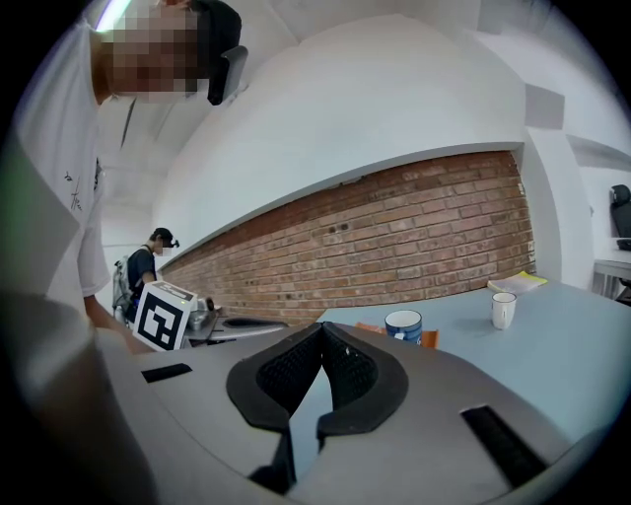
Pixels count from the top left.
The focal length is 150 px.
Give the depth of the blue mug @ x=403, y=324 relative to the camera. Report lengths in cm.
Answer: 26.4 centimetres
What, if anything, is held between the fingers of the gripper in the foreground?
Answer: Nothing
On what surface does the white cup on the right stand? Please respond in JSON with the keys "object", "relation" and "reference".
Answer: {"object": "white cup", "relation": "on", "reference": "light blue table"}
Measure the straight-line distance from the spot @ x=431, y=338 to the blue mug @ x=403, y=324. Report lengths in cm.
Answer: 11.7 centimetres
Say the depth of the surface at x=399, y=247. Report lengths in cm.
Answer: 67.7 centimetres
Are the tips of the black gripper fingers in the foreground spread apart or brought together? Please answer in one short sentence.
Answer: The tips of the gripper fingers are brought together, so the gripper appears closed.
